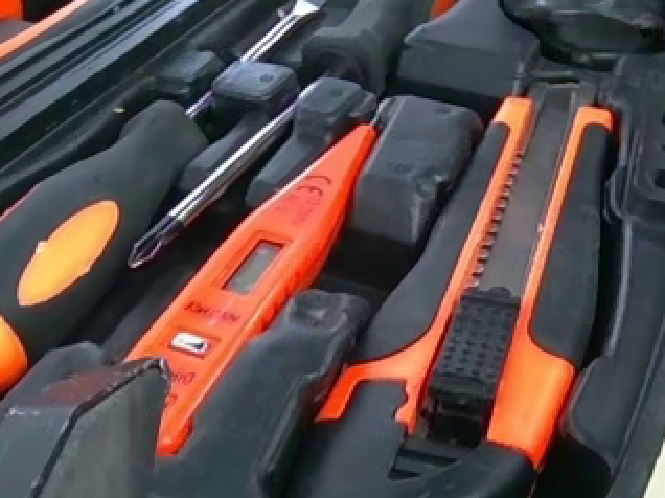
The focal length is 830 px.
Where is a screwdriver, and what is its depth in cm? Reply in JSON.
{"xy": [17, 289], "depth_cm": 14.1}
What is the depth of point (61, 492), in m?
0.070
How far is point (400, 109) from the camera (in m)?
0.196
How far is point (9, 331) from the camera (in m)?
0.137
